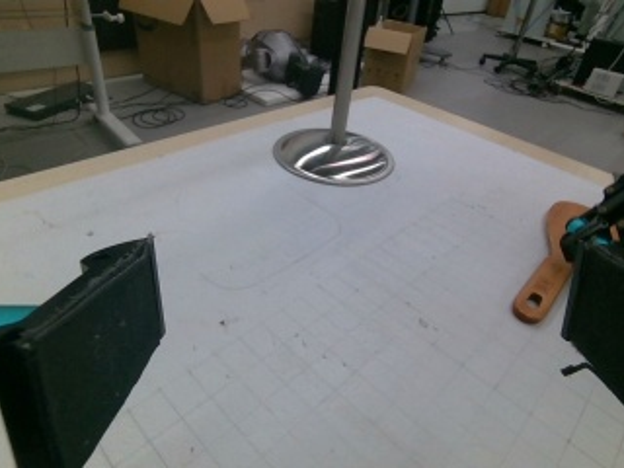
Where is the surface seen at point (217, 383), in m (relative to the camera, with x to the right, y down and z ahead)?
(-0.059, 0.093, 0.264)

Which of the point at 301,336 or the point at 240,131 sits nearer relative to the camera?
the point at 301,336

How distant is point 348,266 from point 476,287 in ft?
0.363

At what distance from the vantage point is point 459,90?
310.5 centimetres

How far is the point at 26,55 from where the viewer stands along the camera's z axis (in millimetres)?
1671

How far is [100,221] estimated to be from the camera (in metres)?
0.382

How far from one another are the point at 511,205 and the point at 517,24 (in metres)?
4.827

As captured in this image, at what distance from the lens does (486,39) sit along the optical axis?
4.590 m

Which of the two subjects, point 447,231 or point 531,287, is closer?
point 531,287

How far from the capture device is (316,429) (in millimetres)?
244

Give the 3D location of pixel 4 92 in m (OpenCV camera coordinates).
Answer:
(-1.572, -0.725, 2.183)

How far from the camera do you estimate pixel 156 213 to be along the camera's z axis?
1.313 ft

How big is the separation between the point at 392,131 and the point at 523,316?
364 millimetres

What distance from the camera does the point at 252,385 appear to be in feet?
0.869

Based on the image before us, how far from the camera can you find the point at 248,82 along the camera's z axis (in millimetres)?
2590

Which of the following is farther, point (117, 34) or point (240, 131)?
point (117, 34)
